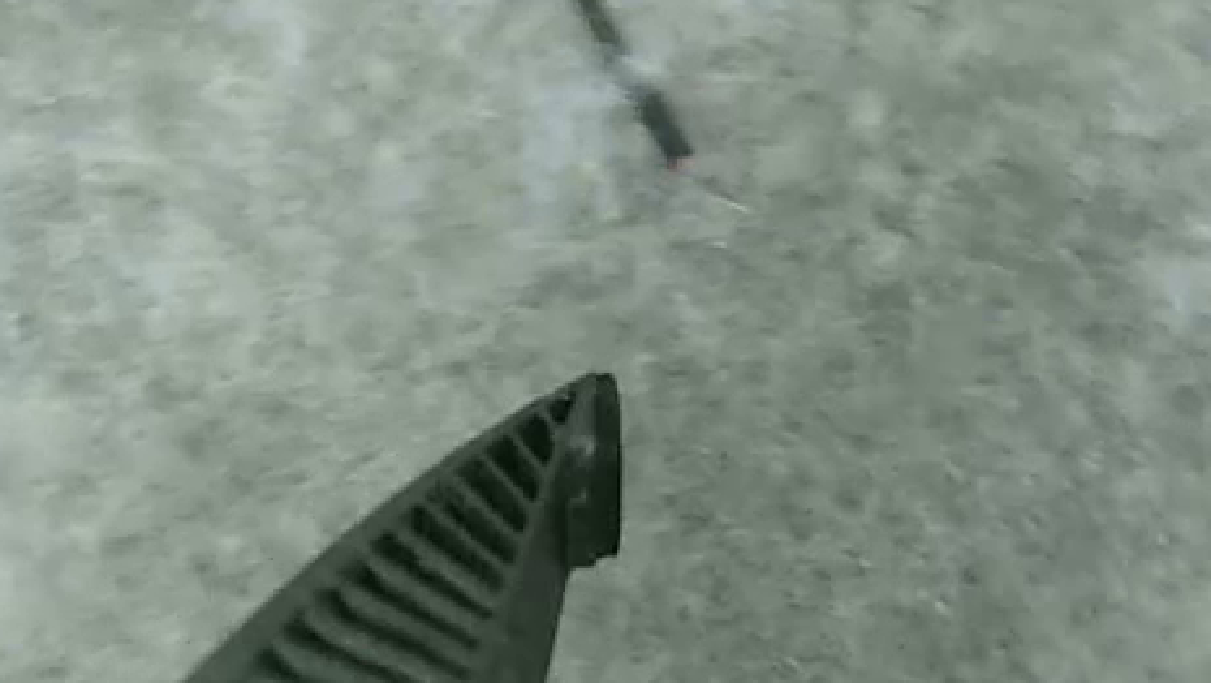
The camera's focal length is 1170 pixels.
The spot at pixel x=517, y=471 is 0.034 meters above the floor.
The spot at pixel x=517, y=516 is 0.038 meters above the floor.
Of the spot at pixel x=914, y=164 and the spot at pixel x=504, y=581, the spot at pixel x=914, y=164 is lower.
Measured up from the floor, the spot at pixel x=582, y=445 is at 0.034 meters.
